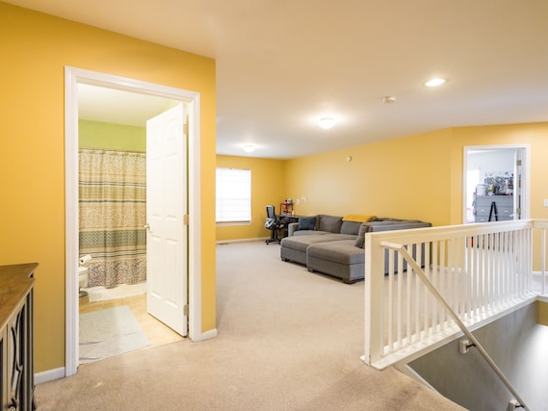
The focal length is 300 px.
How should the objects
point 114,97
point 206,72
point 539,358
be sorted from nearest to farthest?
point 206,72 → point 114,97 → point 539,358

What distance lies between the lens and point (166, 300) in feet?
9.17

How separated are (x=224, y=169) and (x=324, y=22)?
6.18m

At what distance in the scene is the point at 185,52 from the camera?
7.82ft

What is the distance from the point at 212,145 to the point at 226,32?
0.84 m

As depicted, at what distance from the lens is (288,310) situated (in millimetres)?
3208

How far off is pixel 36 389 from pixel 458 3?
345 centimetres

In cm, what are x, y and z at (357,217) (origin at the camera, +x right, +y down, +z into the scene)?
(176, 24, 635)

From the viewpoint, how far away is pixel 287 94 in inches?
135

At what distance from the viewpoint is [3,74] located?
5.83ft

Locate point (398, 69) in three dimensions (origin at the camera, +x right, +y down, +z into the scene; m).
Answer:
(1.12, -1.22, 2.73)

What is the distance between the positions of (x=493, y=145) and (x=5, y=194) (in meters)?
5.89

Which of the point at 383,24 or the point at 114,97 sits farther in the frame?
the point at 114,97

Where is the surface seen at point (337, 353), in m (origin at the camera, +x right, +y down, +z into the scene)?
(0.48, 1.13, 2.30)

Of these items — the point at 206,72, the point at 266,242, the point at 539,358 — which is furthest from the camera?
the point at 266,242

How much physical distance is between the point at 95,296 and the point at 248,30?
3.44 m

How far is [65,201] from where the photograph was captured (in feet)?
6.44

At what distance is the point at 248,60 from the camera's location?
2.56 metres

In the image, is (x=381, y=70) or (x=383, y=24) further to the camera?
(x=381, y=70)

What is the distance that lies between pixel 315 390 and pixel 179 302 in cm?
131

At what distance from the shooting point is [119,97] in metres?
3.12

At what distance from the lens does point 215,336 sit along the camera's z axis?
2544mm
